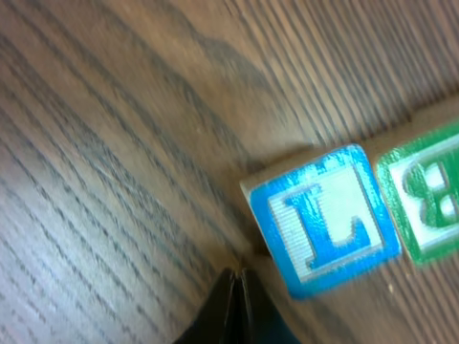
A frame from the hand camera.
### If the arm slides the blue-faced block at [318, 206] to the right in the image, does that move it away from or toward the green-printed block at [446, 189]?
toward

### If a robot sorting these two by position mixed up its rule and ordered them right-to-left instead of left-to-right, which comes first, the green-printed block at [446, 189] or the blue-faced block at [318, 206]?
the green-printed block

